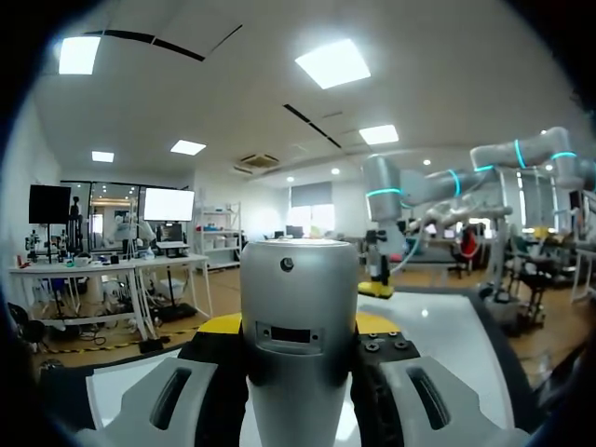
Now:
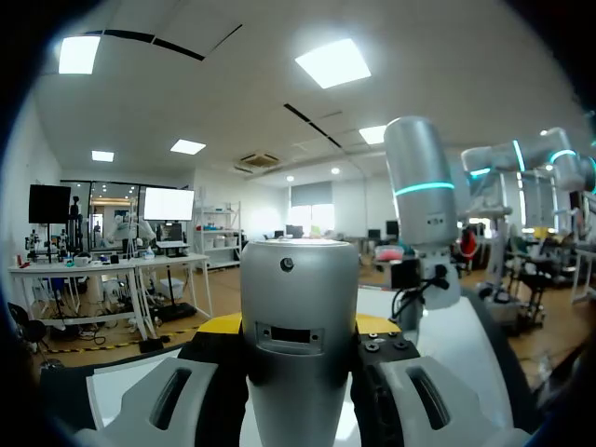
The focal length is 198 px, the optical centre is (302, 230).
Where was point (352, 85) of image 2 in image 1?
[352, 85]
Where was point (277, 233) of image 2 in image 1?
[277, 233]
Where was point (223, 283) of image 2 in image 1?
[223, 283]
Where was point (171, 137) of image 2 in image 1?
[171, 138]
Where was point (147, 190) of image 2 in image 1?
[147, 190]
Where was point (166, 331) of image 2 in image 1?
[166, 332]
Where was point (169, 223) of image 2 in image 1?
[169, 223]
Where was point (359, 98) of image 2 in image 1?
[359, 98]
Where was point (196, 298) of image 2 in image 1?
[197, 298]
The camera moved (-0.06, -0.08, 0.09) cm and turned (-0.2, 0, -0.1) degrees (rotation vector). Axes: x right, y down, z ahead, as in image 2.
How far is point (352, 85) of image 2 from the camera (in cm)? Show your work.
In image 1: (352, 85)
Lens distortion: too large to triangulate
Depth ≈ 177.8 cm
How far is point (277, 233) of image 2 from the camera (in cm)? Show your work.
In image 1: (277, 233)
Lens distortion: small
With the camera's turn undone = (277, 233) rotated by (0.2, 0, 0.1) degrees = (277, 232)
Parallax in y = 232 - 233 = -1 px, too small to triangulate
Depth ≈ 638.6 cm
